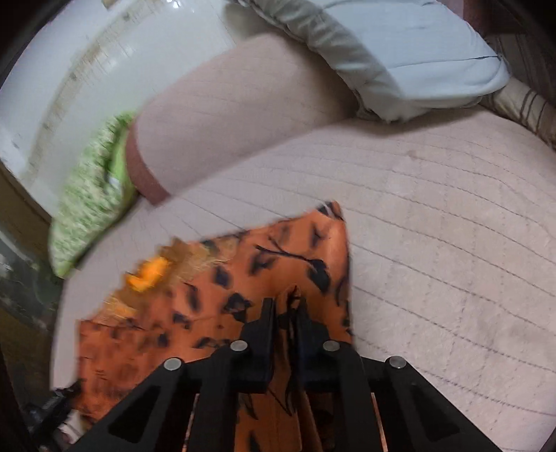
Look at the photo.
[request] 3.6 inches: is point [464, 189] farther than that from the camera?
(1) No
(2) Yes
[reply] 2
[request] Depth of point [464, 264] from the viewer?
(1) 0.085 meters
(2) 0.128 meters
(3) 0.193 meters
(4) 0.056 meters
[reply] 2
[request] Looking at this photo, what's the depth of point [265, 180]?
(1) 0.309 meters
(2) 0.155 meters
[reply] 1
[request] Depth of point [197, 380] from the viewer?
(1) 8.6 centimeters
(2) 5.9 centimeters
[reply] 2
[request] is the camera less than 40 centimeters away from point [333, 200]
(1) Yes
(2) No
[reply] 1
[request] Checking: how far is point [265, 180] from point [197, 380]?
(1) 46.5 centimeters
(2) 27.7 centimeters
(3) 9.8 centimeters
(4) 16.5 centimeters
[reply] 2
